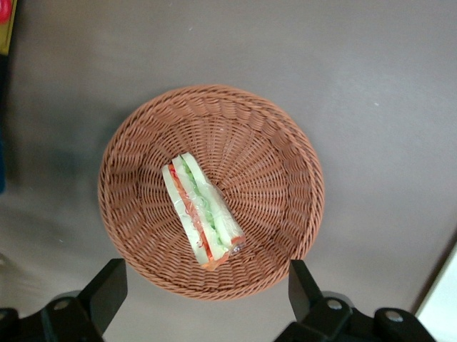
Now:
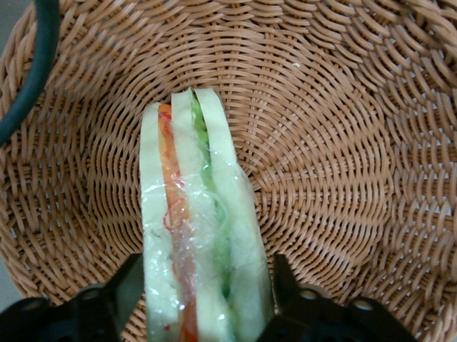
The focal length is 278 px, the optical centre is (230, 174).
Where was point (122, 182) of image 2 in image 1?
[160, 204]
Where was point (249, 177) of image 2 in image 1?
[217, 184]
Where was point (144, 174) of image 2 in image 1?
[172, 197]
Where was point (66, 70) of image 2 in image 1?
[121, 163]
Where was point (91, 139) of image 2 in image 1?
[139, 188]
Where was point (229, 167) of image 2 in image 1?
[204, 184]
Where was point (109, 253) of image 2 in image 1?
[163, 241]
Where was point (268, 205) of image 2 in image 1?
[229, 194]
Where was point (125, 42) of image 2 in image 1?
[144, 143]
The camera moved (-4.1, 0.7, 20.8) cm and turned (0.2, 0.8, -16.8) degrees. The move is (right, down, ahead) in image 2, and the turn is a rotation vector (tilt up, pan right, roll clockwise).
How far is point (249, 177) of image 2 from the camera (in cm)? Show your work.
In image 1: (217, 184)
Lens distortion: small
Without the rotation = (217, 184) rotated by (-0.2, -0.8, 16.8) degrees = (211, 180)
Shift in x = 211 - 249 = -38 px
Pixels from centre = 211 - 230 = -19 px
Depth = (focal length * move right - pixels from centre * move ahead) / shift = (278 * (-4.1) - (-19) * 20.8) / (-38) = (-1139.8 - (-395.2)) / (-38) = -744.6 / (-38) = 19.6 cm
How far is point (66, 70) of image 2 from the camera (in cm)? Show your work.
In image 1: (121, 163)
Lens distortion: small
Without the rotation = (121, 163) rotated by (-0.2, -0.8, 16.8) degrees = (124, 132)
Shift in y = 132 - 70 = 62 px
Pixels from centre = 132 - 174 = -42 px
Depth = (focal length * move down - pixels from centre * move ahead) / shift = (278 * 0.7 - (-42) * 20.8) / 62 = (194.6 - (-873.6)) / 62 = 1068.2 / 62 = 17.2 cm
